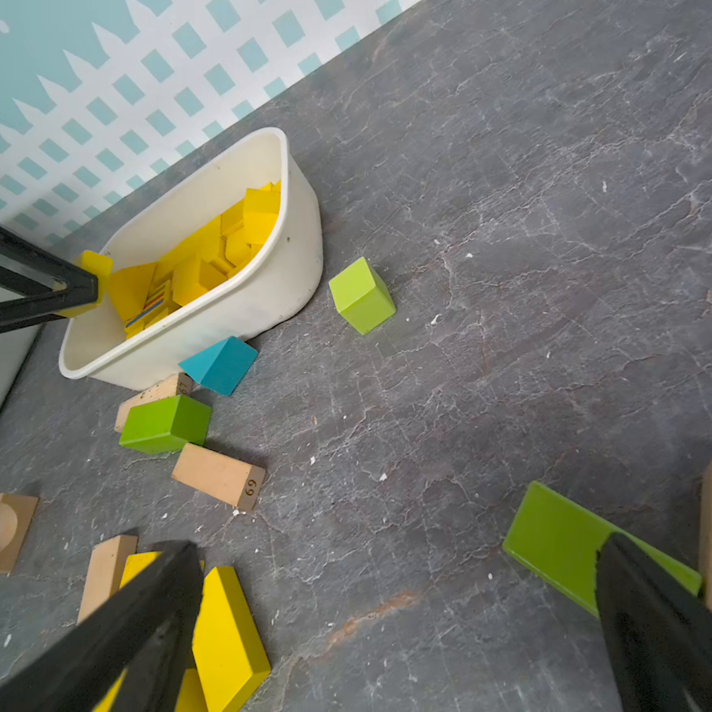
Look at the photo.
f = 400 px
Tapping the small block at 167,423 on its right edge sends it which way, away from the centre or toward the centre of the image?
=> Away from the centre.
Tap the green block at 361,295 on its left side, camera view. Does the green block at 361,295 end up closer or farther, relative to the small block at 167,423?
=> Farther.
